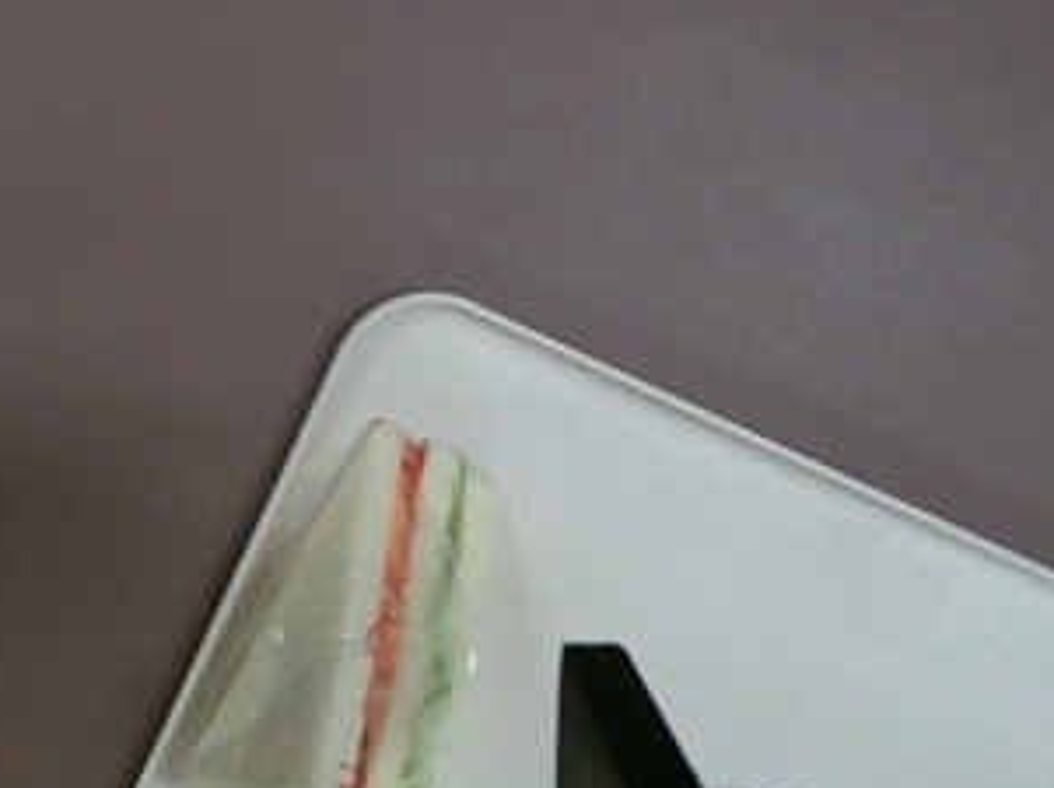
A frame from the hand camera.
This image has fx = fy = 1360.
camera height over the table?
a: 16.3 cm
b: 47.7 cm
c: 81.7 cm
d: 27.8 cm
b
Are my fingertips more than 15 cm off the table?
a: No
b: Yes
b
